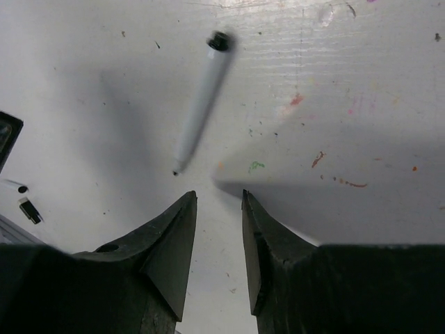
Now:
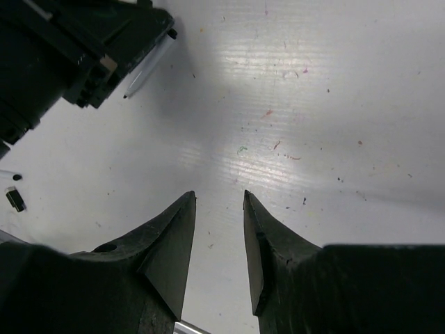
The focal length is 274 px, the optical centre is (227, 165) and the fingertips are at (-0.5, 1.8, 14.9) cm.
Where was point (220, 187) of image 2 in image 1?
[232, 219]
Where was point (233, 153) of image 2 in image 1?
[242, 171]
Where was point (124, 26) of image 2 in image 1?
out of view
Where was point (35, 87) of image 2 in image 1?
out of view
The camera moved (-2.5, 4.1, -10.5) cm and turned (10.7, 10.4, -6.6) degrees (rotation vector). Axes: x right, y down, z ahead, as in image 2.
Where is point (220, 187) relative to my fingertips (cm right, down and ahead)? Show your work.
In image 1: (232, 219)
Lens distortion: small
Without the rotation = (232, 219) rotated by (-10.7, -10.4, 6.6) degrees = (171, 273)
Disparity in y = 273 - 187 = 86 px
Pixels from centre = 273 - 165 = 108 px
Depth = (focal length × move down - pixels from centre × move ahead) / disparity = (274 × 4.1 - 108 × (-10.5)) / 86 = (1123.4 - (-1134)) / 86 = 2257.4 / 86 = 26.2 cm
Right of the camera = (x - centre x) × depth / focal length = (220 - 227) × 26.2 / 274 = -0.7 cm
Down from the camera = (y - centre y) × depth / focal length = (187 - 165) × 26.2 / 274 = 2.1 cm
Offset = (right, down, depth) - fingertips = (-0.7, 2.1, 26.2) - (-0.5, 1.8, 14.9) = (-0.2, 0.3, 11.3) cm
Between the fingers? no
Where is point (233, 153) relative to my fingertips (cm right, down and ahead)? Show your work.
In image 1: (242, 171)
Lens distortion: small
Without the rotation = (242, 171) rotated by (-10.7, -10.4, 6.6) degrees = (188, 222)
Disparity in y = 222 - 153 = 69 px
Pixels from centre = 222 - 165 = 57 px
Depth = (focal length × move down - pixels from centre × move ahead) / disparity = (274 × 4.1 - 57 × (-10.5)) / 69 = (1123.4 - (-598.5)) / 69 = 1721.9 / 69 = 25.0 cm
Right of the camera = (x - centre x) × depth / focal length = (233 - 227) × 25.0 / 274 = 0.5 cm
Down from the camera = (y - centre y) × depth / focal length = (153 - 165) × 25.0 / 274 = -1.1 cm
Offset = (right, down, depth) - fingertips = (0.5, -1.1, 25.0) - (-0.5, 1.8, 14.9) = (1.0, -2.9, 10.1) cm
Between the fingers? no
